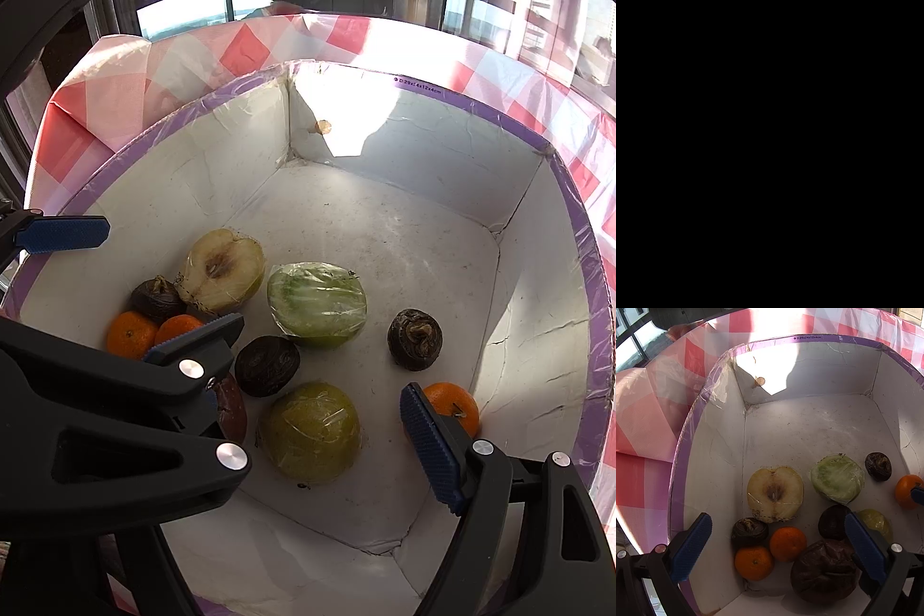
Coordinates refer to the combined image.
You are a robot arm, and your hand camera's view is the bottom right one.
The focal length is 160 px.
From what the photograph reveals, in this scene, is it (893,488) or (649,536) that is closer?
(649,536)

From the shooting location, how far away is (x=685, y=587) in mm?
73

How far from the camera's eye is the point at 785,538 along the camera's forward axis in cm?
14.4

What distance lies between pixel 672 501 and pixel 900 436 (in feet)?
0.943

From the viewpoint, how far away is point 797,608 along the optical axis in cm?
10.6

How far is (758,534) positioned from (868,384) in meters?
0.295

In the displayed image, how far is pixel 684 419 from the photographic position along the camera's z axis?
0.520 feet

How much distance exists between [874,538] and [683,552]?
0.105 metres

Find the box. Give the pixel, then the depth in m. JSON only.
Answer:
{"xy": [806, 340], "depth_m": 0.185}

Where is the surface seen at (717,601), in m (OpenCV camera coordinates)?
(-0.048, 0.118, 0.095)

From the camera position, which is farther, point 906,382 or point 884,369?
point 884,369

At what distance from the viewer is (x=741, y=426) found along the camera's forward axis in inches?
9.74

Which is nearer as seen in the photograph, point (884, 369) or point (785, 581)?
point (785, 581)

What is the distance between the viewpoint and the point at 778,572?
6.06 inches

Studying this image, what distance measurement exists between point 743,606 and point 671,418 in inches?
7.46

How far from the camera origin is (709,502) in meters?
0.138

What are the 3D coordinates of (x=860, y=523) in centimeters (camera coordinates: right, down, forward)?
(5.6, 3.8, 8.5)

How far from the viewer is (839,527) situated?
0.145 meters
